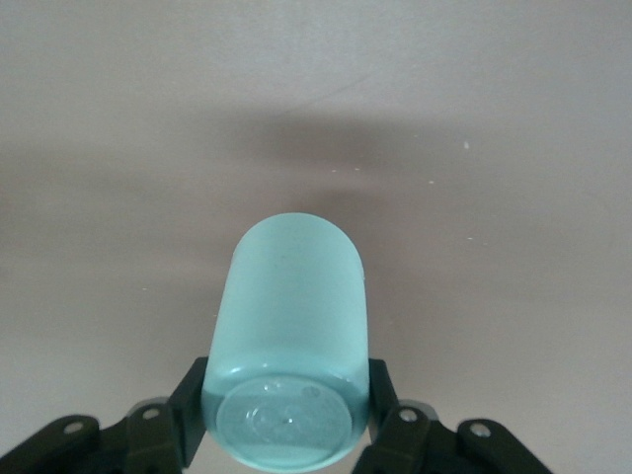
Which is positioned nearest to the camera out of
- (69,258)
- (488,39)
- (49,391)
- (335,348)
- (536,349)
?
(335,348)

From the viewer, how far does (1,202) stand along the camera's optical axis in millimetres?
327

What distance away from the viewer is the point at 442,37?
0.881 ft

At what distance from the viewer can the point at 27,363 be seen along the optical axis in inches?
15.65

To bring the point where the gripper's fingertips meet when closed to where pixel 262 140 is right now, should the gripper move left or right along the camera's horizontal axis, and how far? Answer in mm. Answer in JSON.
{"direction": "left", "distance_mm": 33}

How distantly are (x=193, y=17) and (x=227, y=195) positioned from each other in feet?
0.431

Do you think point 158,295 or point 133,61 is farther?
point 158,295

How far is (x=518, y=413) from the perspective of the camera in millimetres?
405

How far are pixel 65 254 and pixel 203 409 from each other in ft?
0.969

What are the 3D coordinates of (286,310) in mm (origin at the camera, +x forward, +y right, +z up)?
(129, -11, -24)

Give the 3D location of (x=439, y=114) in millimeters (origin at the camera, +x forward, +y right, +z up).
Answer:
(289, 92, 95)

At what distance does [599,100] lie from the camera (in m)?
0.282

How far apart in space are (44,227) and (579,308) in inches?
19.32

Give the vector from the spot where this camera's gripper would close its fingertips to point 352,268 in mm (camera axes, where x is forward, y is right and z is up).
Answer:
(2, 25, 47)

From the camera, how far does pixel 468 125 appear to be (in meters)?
0.292

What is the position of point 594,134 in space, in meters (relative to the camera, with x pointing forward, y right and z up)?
(0.291, 0.213, 0.080)

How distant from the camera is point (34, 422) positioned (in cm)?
43.1

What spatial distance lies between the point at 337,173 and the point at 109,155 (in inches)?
7.32

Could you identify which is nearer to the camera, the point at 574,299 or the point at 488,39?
the point at 488,39

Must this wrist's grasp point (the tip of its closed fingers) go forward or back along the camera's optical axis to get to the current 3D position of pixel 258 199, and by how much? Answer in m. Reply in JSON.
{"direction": "forward", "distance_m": 0.156}

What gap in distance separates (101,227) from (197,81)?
15.5 centimetres

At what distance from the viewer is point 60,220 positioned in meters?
0.332

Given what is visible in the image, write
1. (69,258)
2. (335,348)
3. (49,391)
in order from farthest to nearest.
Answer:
(49,391), (69,258), (335,348)

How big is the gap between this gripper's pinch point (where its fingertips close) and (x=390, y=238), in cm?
19.1

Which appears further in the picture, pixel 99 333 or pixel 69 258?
pixel 99 333

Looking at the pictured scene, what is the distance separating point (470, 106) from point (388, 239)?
0.401 feet

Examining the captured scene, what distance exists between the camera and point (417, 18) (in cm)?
26.5
